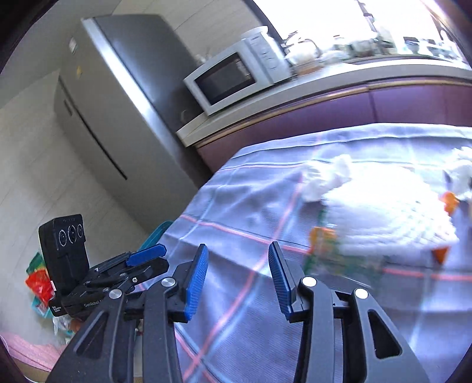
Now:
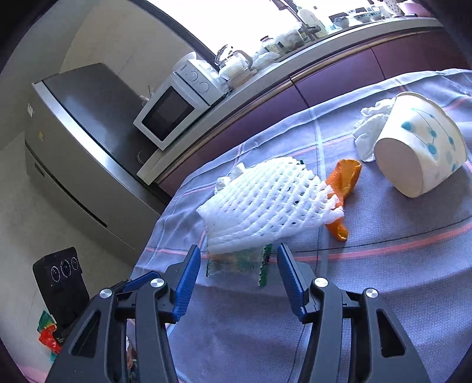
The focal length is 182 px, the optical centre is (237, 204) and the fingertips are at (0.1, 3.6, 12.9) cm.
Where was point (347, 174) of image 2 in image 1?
[452, 206]
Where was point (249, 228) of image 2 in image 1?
[394, 234]
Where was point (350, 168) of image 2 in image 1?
[453, 201]
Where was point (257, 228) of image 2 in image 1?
[402, 236]
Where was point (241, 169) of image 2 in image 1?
[345, 161]
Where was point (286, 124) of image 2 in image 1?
[377, 130]
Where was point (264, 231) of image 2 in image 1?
[411, 242]
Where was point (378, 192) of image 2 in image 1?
[463, 228]
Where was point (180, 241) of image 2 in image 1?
[242, 219]
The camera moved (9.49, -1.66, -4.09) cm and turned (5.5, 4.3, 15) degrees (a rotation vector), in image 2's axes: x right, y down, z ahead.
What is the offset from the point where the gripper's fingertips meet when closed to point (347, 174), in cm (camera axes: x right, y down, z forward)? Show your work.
In image 1: (452, 206)
Lens distortion: too large to triangulate
Depth ≈ 13.2 cm
Right of the camera ≈ 9.4 cm
Down from the camera ≈ -2.5 cm
Offset = (right, down, depth) - fingertips = (9.4, -2.5, 13.2) - (0.1, 3.6, 12.9) = (9.3, -6.1, 0.3) cm
Is that point where the fingertips would close? no
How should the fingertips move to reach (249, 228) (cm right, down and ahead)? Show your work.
In image 1: (394, 234)
Lens distortion: too large to triangulate
Depth ≈ 13.5 cm
Right of the camera = (x - centre x) × depth / focal length = (249 - 237) × 13.5 / 182 = 0.9 cm
Down from the camera = (y - centre y) × depth / focal length = (228 - 204) × 13.5 / 182 = 1.8 cm
Offset = (right, down, depth) - fingertips = (0.9, 1.8, 13.5) - (0.1, 3.6, 12.9) = (0.8, -1.8, 0.6) cm
Is that point where the fingertips would close? maybe
